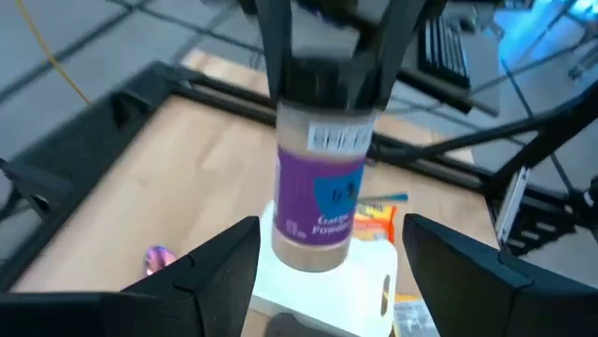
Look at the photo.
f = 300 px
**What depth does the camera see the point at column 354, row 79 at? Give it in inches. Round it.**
5

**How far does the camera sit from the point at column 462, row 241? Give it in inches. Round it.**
3

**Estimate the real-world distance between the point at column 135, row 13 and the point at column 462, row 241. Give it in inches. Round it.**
112

